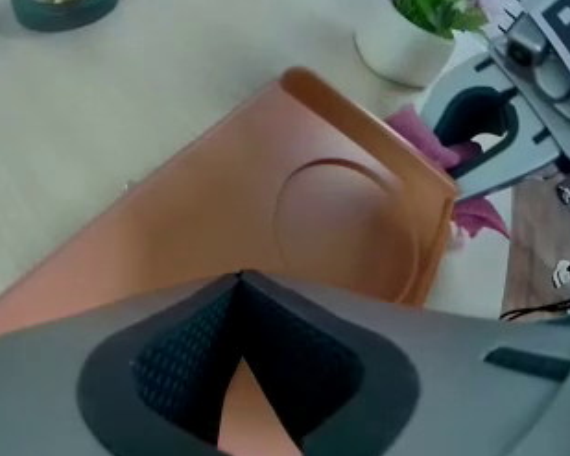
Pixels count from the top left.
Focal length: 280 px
In the comparison between the spot at pixel (240, 98) and the cloth seen at (432, 144), the closer to the camera is the cloth seen at (432, 144).
The camera sees the spot at pixel (417, 248) at a depth of 0.16 m.
The distance from the cloth seen at (432, 144) to the spot at pixel (240, 98) is 0.17 m.
Of the spot at pixel (439, 43) and the spot at pixel (432, 2), the camera is farther from the spot at pixel (439, 43).
The spot at pixel (122, 98) appears at a camera distance of 0.19 m.
Seen from the camera, the spot at pixel (399, 63) lies at a depth of 0.30 m.
